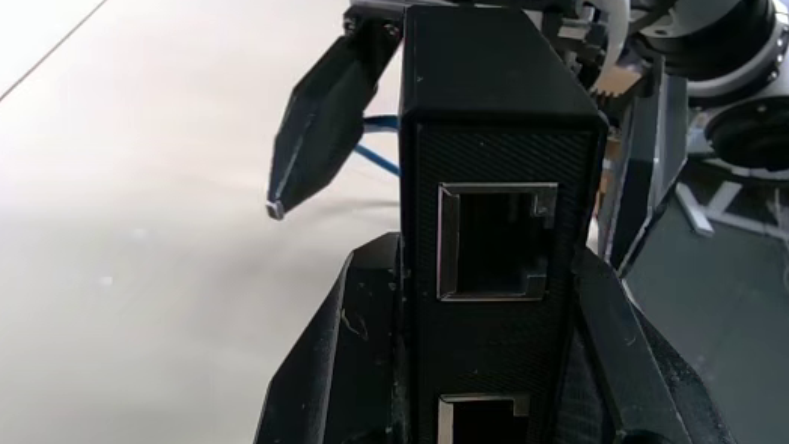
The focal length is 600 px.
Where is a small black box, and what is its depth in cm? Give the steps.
Location: (503, 131)
Edge pixels: (402, 252), (575, 258)
Size in pixels = √((575 − 402)² + (258 − 252)²) = 173 px
Actual size ≈ 2.0 cm
Depth = focal length × actual size ÷ size in pixels = 600 × 2.0 ÷ 173 = 6.9 cm
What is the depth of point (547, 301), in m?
0.071
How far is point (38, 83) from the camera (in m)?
0.356
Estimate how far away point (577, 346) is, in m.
0.070
